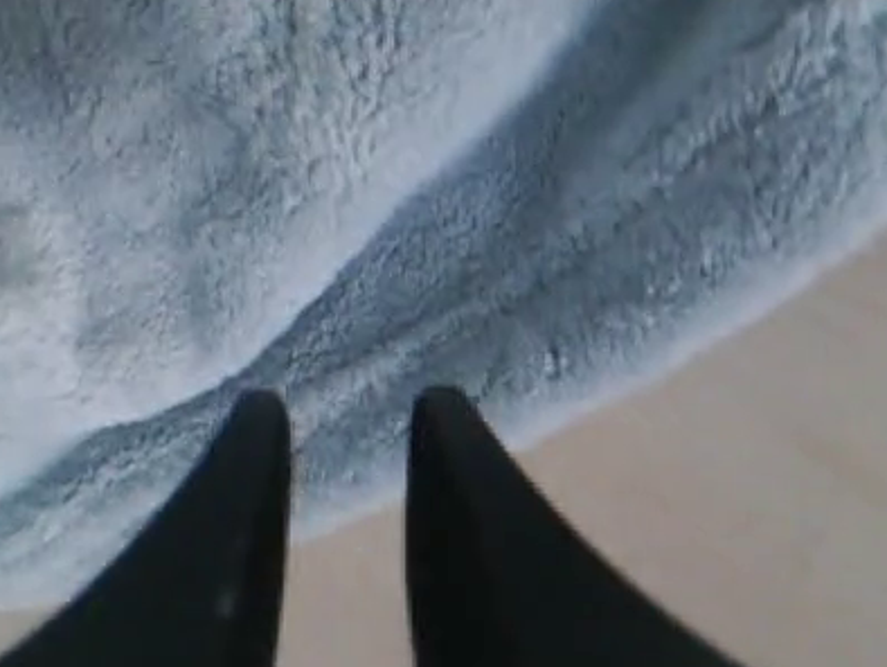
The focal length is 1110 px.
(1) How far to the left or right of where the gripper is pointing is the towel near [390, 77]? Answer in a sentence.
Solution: Lining my fingers up with the towel takes a sideways move of 0.7cm to the right.
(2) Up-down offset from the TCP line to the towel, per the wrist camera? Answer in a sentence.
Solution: Viewed through the wrist-mounted camera, the towel is displaced vertically from the gripper's boresight by 2.8cm up.
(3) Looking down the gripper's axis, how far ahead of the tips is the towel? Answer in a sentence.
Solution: In the gripper's forward direction, the gap from the tips to the towel measures 5.8cm.
